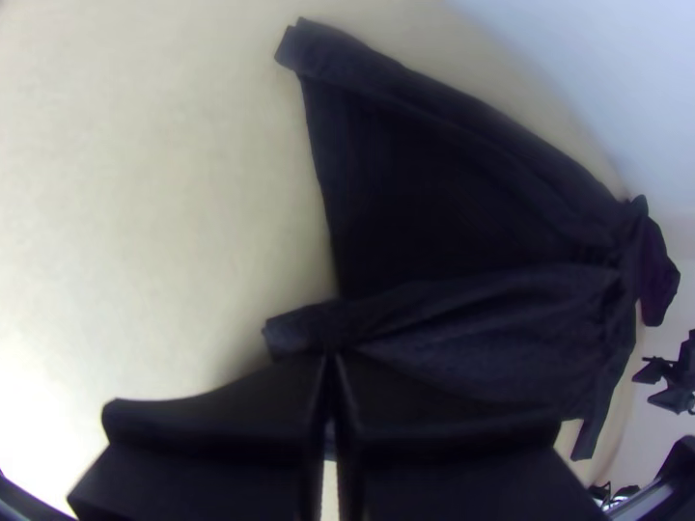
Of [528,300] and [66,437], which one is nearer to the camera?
[66,437]

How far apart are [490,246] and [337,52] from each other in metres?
0.167

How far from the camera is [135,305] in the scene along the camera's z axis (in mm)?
124

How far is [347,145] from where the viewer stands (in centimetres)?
17.7

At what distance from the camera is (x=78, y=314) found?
0.110 meters

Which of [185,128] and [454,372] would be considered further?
[454,372]

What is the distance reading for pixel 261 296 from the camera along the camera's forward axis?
15.3cm

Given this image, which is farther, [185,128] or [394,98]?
[394,98]

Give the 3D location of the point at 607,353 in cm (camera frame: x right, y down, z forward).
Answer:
(39.4, 13.6, 37.3)

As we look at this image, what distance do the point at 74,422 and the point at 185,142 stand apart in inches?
5.76

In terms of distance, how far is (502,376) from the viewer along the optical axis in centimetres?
24.8

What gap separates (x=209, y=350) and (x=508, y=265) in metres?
0.215

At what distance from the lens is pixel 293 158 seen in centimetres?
16.3

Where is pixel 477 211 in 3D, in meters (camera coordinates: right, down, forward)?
(0.092, -0.035, 0.222)

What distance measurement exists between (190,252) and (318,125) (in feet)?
0.309

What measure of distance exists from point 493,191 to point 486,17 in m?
0.302

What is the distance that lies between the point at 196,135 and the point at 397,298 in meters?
0.137

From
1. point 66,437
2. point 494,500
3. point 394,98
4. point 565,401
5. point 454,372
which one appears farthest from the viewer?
point 565,401

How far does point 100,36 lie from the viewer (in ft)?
0.361

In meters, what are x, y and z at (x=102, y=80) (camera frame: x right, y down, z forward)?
(-0.120, -0.091, 0.114)

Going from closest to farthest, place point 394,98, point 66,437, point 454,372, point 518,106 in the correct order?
point 66,437, point 394,98, point 454,372, point 518,106

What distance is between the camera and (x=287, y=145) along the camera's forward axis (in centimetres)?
16.1

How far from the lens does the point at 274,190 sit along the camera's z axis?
0.517 ft
